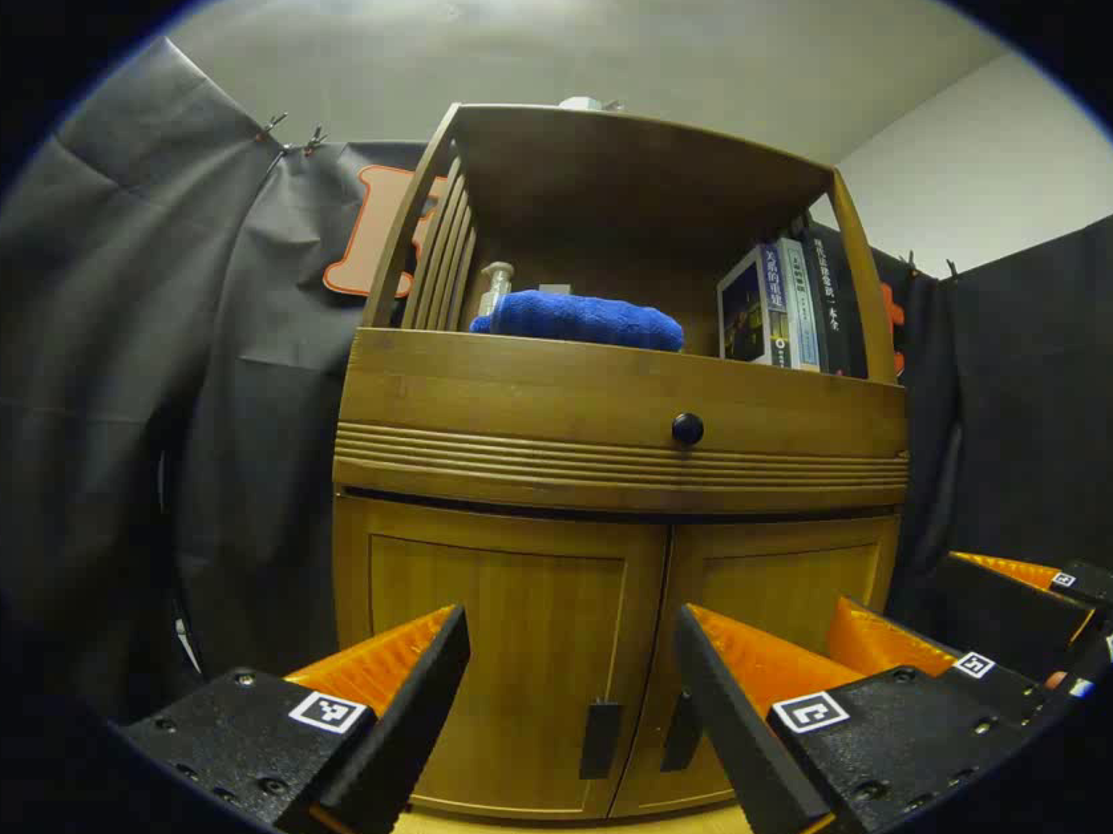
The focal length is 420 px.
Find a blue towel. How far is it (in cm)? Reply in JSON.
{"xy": [542, 316], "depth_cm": 36.7}
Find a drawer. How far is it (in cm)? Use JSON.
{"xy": [489, 418], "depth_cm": 31.1}
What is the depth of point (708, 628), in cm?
12.1
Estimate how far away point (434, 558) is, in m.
0.30
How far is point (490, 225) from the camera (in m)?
0.74
